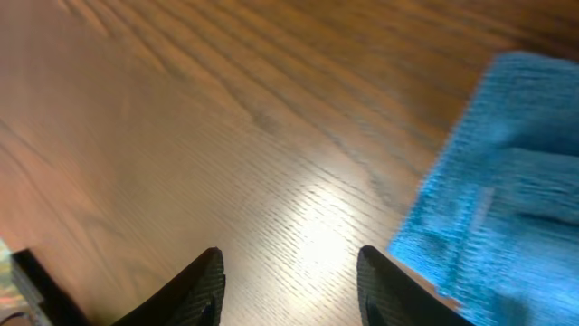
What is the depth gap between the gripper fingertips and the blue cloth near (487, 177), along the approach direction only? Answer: Approx. 30mm.
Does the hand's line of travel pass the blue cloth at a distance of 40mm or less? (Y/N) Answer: N.
